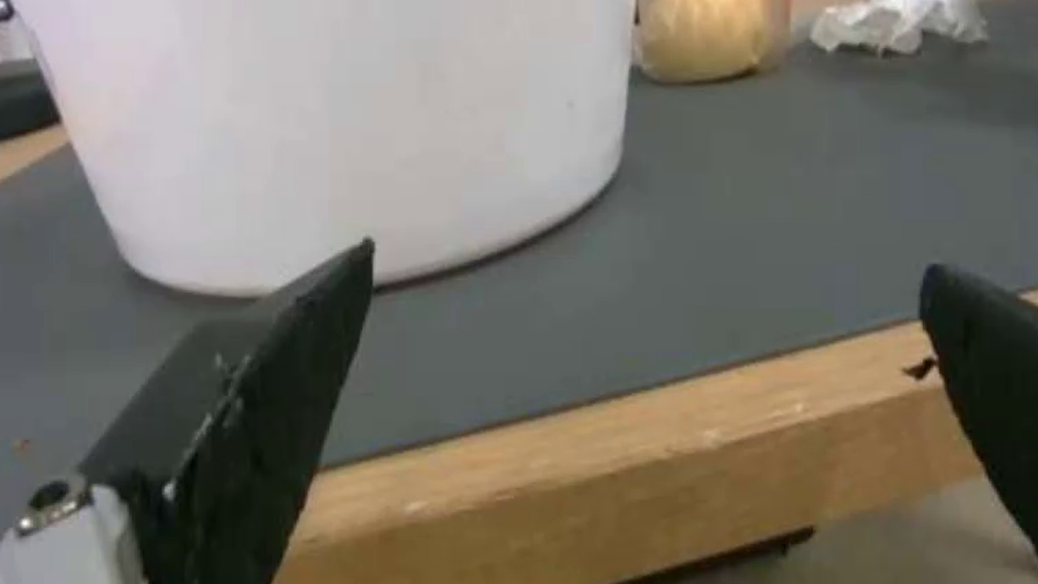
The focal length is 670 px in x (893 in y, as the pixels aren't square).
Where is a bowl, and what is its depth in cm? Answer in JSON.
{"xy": [319, 29], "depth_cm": 16.3}
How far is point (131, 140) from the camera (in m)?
0.181
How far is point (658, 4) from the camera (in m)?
0.392
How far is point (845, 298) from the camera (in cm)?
17.7
